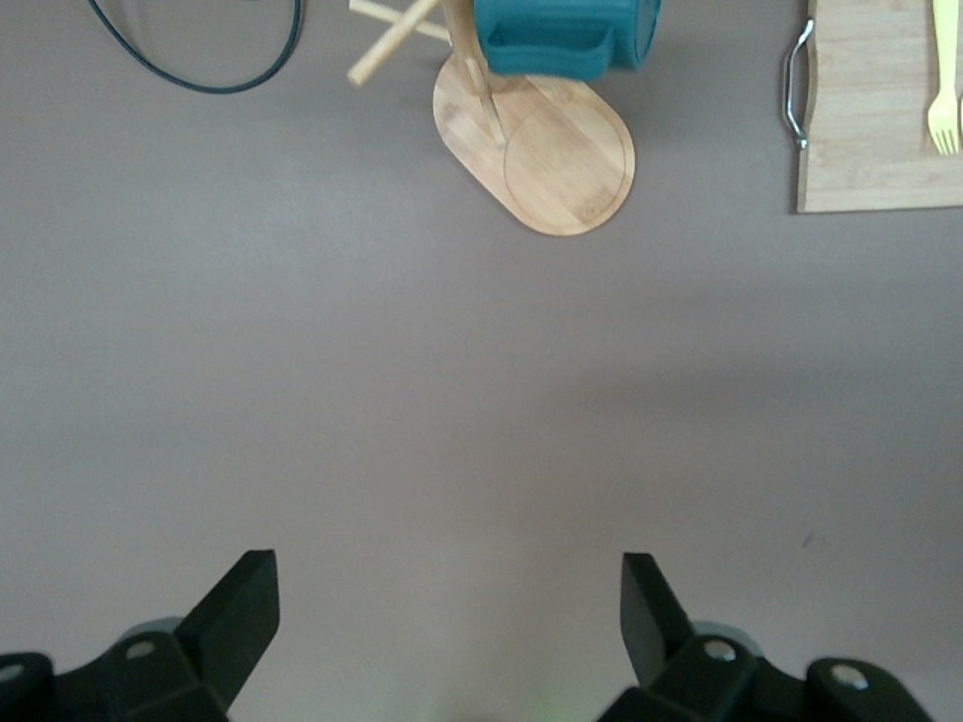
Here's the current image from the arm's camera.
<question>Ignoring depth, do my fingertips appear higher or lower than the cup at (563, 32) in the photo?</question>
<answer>Lower</answer>
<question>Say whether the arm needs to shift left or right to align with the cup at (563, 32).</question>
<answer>Right</answer>
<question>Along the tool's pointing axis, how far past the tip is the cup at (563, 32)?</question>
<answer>Roughly 19.7 centimeters</answer>
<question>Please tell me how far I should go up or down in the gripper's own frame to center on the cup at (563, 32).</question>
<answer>Up: 24.2 centimeters</answer>
